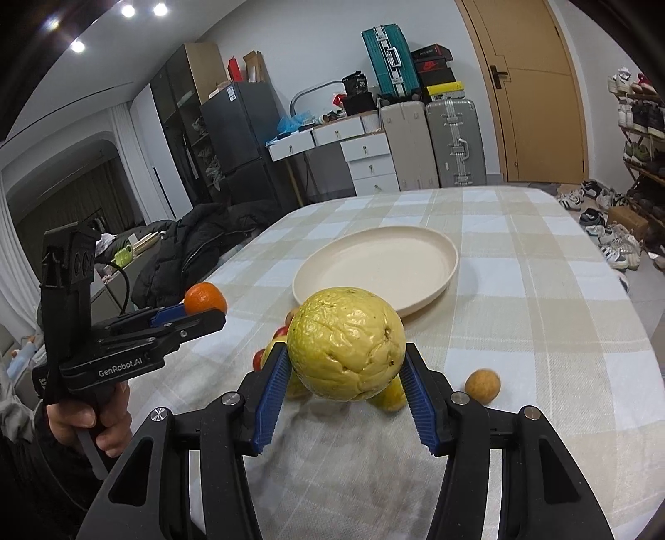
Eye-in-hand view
As for the spot at 460,265 and the spot at 287,289, the farther away is the spot at 287,289.
Along the camera's viewing axis, the spot at 317,336 is 9.9 centimetres out.
The spot at 181,125 is at a depth of 242.3 centimetres.
Between the spot at 404,217 and the spot at 469,249, the more distant from the lens is the spot at 404,217.
The range from the camera to the spot at 218,180 is 291.7 centimetres.
The Euclidean distance from the spot at 287,289 to the spot at 404,217 measures 26.5 centimetres.
